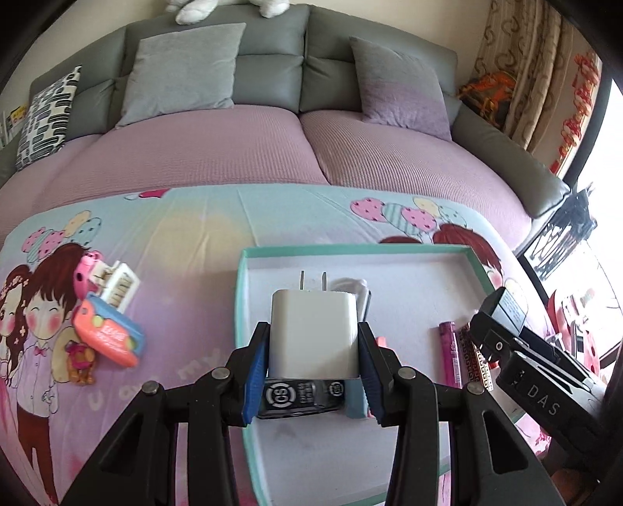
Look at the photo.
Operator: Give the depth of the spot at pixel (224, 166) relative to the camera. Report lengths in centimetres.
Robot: That's 37.8 cm.
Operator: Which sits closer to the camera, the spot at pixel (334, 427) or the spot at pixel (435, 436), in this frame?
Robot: The spot at pixel (435, 436) is closest.
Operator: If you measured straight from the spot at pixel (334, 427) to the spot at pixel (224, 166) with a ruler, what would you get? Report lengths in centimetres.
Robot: 41.4 cm
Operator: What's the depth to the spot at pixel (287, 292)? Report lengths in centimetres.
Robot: Close to 10.9 cm.
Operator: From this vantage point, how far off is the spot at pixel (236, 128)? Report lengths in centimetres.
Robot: About 48.3 cm from the camera.
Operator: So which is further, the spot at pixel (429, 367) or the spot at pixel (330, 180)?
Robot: The spot at pixel (330, 180) is more distant.
